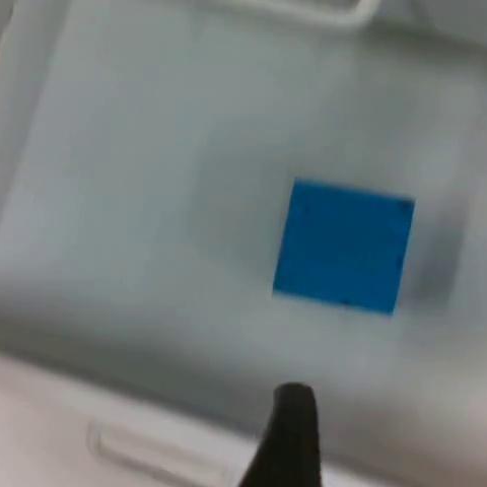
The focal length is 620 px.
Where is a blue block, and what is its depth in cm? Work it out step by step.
Position in the image: (345, 235)
Endpoints: (284, 233), (404, 257)
Size in pixels = sqrt((404 - 284)^2 + (257 - 233)^2) = 122 px
Actual size: about 5.0 cm
Depth = focal length * actual size / size in pixels = 620 * 5.0 / 122 = 25.4 cm
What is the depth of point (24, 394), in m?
0.312
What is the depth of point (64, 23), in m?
0.346
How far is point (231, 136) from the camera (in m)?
0.332
